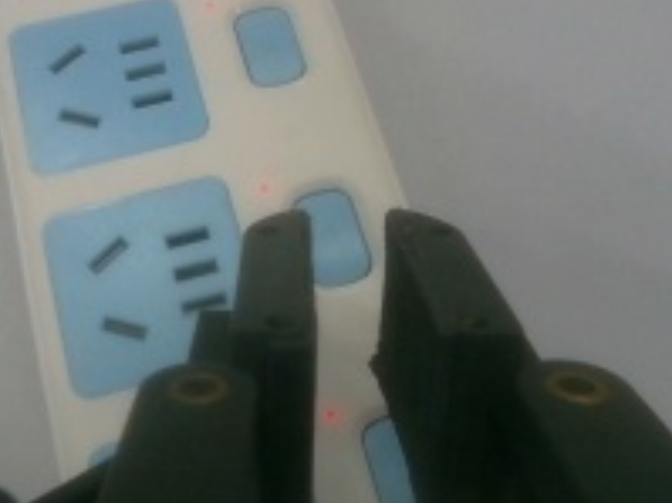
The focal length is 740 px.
[request] Could you tell me how far apart pixel 79,352 and pixel 126,160 really are? Use a full sentence.
[reply] A string stretched from pixel 79,352 to pixel 126,160 would measure 3.6 cm.
[request] Can you tell if pixel 126,160 is more than 6 cm away from the camera?
[reply] Yes
[request] Is pixel 153,21 nearer the camera than pixel 150,403, or is it the reverse? Use a full sentence.
[reply] The nearer to the camera, of pixel 153,21 and pixel 150,403, is pixel 150,403.
[request] whats closer to the camera pixel 548,319 or pixel 79,352
Use a full sentence.
[reply] Of pixel 548,319 and pixel 79,352, the one in front from the camera's view is pixel 79,352.
[request] Ranking pixel 329,349 and pixel 437,21 by distance from the camera, which comes out farther? Use a full sentence.
[reply] Of pixel 329,349 and pixel 437,21, the one with the larger depth is pixel 437,21.
